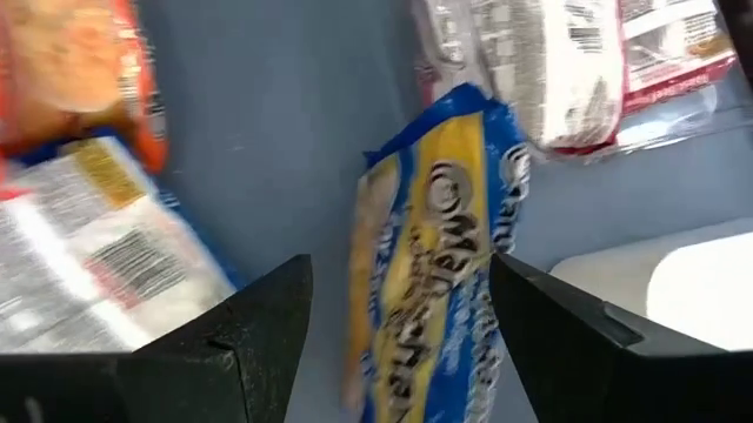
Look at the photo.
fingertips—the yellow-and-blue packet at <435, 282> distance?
Something like 23 millimeters.
